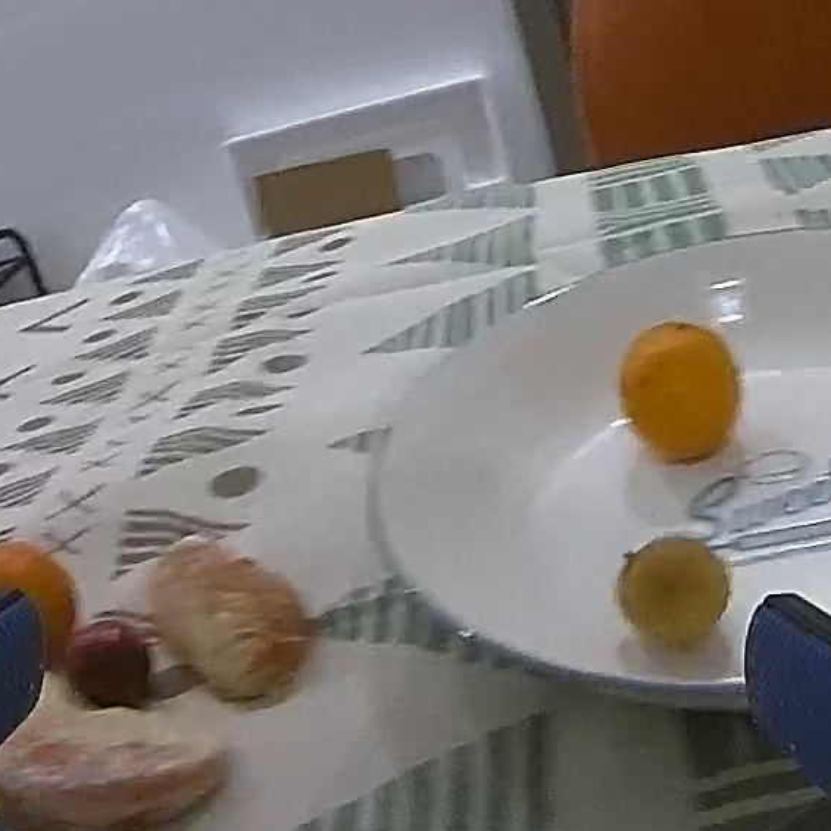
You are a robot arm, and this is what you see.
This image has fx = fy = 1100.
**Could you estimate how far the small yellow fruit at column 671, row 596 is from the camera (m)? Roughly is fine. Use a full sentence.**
In this image, the depth of the small yellow fruit at column 671, row 596 is roughly 0.24 meters.

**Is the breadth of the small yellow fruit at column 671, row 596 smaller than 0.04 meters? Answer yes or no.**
Yes

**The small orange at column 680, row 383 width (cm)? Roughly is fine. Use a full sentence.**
For the small orange at column 680, row 383, the width is 3 centimeters.

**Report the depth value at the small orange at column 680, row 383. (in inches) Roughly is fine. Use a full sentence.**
The distance between the lens and the small orange at column 680, row 383 is 12 inches.

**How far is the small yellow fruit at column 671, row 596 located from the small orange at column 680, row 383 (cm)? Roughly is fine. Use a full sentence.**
The estimated distance from the small orange at column 680, row 383 to the small yellow fruit at column 671, row 596 is 8 centimeters.

